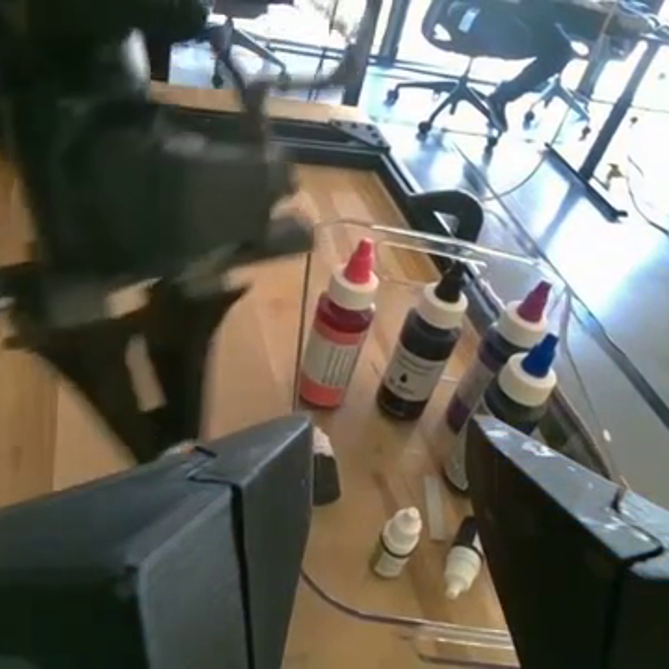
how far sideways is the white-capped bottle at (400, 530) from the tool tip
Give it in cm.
Just about 2.0 centimetres to the right.

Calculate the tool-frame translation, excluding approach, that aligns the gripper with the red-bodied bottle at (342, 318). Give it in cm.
Move the gripper 1.0 centimetres to the left and 6.1 centimetres down.

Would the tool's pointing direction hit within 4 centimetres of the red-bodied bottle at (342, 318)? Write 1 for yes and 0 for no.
0

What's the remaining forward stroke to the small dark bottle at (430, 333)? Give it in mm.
245 millimetres.

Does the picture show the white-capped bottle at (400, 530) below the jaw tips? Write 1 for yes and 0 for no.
1.

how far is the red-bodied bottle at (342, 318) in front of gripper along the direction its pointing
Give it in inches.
9.7 inches along the approach axis.

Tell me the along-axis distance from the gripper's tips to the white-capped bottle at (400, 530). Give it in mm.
That'd be 160 millimetres.

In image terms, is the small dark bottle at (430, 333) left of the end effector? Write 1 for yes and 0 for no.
0

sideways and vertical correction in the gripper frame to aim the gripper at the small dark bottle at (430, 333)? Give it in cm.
The alignment correction needed for the small dark bottle at (430, 333) in the gripper's own frame is 4.3 centimetres to the right and 7.0 centimetres down.

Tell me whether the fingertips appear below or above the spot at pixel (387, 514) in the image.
The fingertips appear above the spot at pixel (387, 514) in the image.

